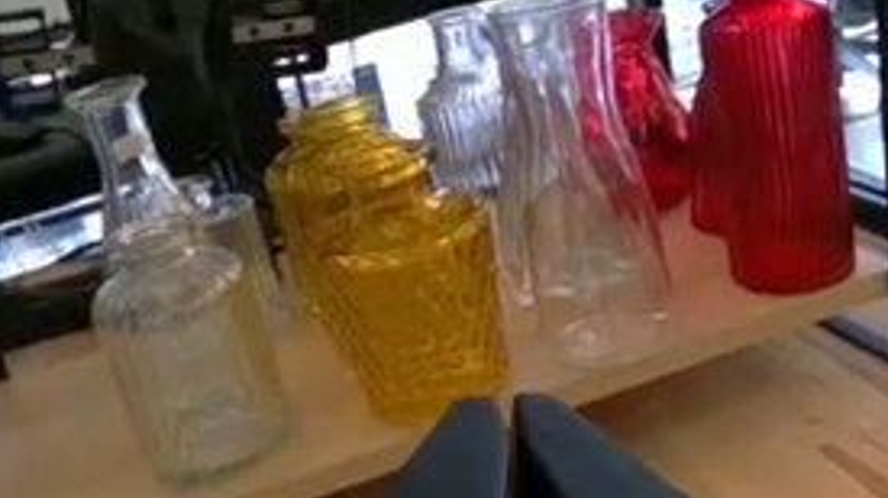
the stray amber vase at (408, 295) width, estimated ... 69 mm
